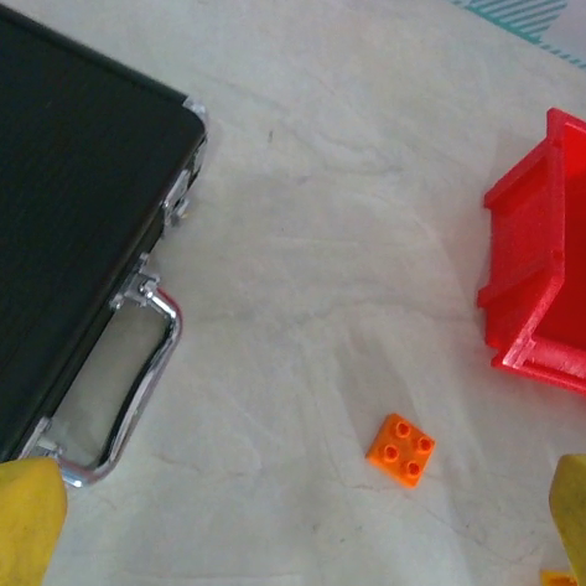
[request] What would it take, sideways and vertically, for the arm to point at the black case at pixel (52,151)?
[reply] Left 4.8 inches, up 1.3 inches
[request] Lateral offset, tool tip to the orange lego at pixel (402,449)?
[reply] Right 2.3 inches
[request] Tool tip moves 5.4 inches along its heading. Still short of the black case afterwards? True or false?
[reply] True
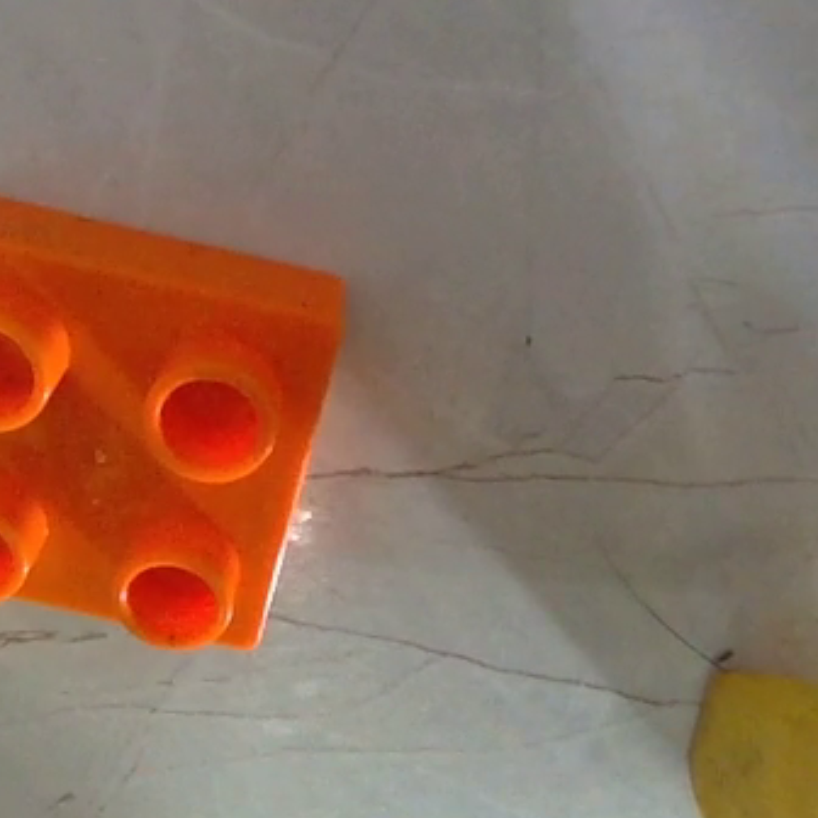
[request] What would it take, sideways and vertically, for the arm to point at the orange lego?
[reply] Left 0.5 inches, up 1.6 inches
